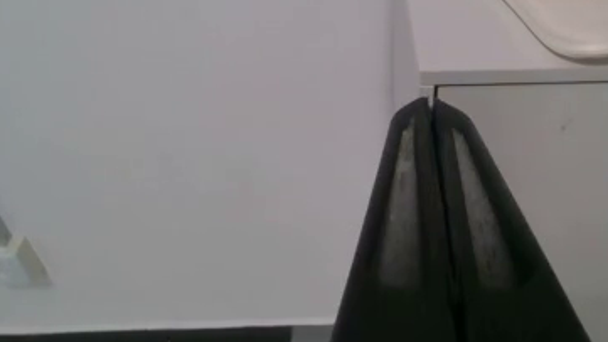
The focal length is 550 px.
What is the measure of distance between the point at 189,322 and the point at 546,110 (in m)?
0.699

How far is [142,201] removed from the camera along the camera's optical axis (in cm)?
70.0

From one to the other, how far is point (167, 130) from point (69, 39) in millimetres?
132

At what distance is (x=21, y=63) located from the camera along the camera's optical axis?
58.5cm

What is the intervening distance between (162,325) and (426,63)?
0.711 m

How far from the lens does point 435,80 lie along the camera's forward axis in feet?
0.904

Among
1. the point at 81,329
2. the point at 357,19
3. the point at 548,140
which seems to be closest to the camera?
the point at 548,140

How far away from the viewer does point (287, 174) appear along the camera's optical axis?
659 mm

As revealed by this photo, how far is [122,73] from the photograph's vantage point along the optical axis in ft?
1.919

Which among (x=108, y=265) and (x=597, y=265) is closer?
(x=597, y=265)

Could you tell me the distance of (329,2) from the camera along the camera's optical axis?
52.1cm

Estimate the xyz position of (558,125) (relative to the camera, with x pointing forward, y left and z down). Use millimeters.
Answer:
(293, -143, -26)

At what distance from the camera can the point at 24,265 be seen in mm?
763

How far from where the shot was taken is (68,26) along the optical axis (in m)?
0.556

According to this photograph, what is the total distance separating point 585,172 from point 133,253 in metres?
0.604

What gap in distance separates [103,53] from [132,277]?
348 millimetres

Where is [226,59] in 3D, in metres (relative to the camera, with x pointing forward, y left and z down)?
(0.568, 0.078, -0.114)

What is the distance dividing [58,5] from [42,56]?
6.1 centimetres

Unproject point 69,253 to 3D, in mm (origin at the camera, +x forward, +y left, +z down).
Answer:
(770, 303, 106)

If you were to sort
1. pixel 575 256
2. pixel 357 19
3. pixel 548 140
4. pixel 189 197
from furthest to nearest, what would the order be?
1. pixel 189 197
2. pixel 357 19
3. pixel 575 256
4. pixel 548 140

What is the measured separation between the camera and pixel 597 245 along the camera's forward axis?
362 millimetres

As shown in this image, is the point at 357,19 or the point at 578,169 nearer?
the point at 578,169

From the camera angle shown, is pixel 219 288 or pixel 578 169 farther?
pixel 219 288
